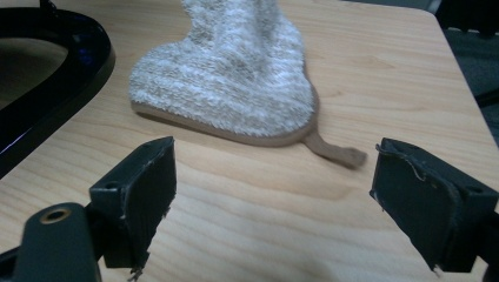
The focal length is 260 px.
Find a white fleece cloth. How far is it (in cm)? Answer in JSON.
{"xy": [223, 79], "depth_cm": 16.7}
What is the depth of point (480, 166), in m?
0.17
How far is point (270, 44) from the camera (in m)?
0.24
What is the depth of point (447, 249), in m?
0.06
